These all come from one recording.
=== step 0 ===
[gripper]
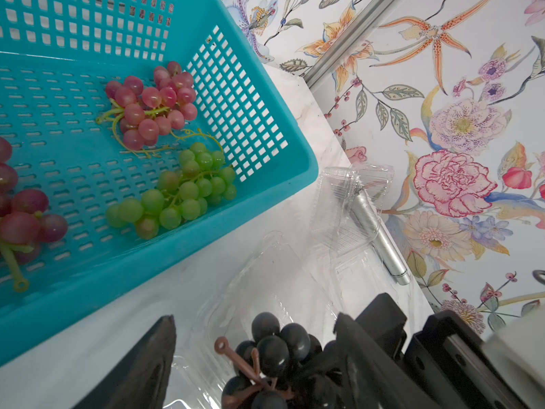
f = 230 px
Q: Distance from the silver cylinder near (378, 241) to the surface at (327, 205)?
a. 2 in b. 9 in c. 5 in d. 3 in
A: c.
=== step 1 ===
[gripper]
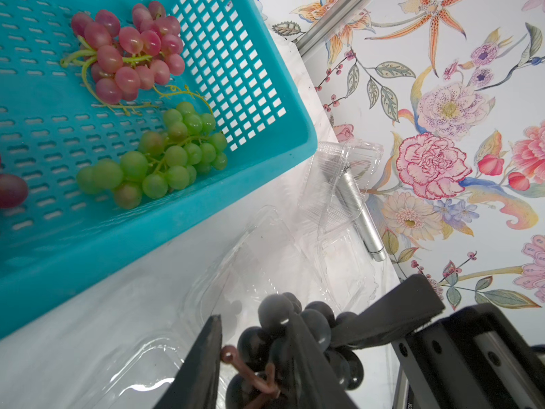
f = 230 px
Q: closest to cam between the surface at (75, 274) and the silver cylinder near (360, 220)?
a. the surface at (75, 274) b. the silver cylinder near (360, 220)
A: a.
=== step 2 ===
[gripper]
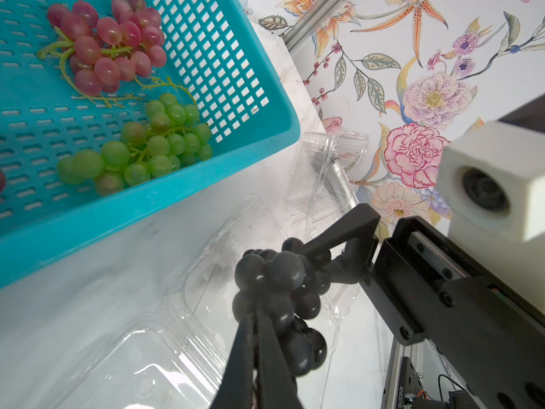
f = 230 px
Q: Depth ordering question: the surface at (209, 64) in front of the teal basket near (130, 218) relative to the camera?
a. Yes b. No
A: b.
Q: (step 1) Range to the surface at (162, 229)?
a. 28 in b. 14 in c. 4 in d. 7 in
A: c.
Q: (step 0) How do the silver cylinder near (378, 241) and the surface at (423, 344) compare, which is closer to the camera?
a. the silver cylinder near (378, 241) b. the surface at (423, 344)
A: b.
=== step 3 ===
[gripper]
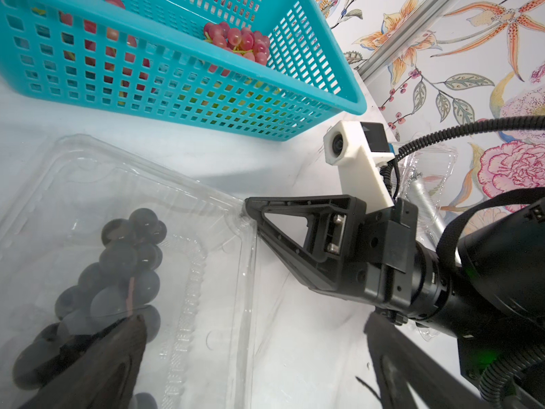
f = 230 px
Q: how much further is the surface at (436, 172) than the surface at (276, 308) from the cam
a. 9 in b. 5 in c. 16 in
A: c.
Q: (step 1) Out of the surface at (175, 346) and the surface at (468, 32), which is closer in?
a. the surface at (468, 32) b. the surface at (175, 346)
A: b.
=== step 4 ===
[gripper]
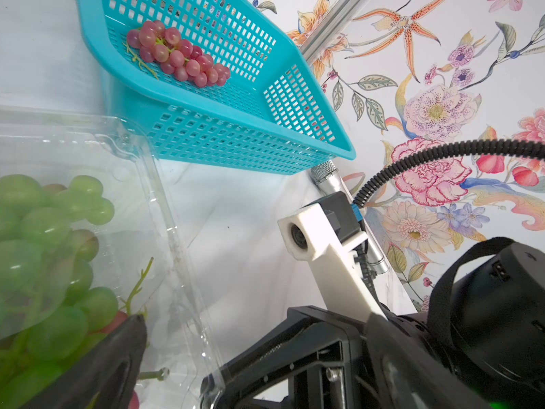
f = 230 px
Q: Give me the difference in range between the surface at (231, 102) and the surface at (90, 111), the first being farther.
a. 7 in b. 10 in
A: a.
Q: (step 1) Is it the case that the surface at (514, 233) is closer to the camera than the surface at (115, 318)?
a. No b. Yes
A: a.
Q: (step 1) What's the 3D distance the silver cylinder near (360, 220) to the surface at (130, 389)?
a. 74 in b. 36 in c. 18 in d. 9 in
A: c.
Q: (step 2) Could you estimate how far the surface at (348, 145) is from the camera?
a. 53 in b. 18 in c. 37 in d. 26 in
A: d.
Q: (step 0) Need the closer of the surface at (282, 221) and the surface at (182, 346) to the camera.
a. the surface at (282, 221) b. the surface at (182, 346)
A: b.
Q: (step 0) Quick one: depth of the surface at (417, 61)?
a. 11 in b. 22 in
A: b.
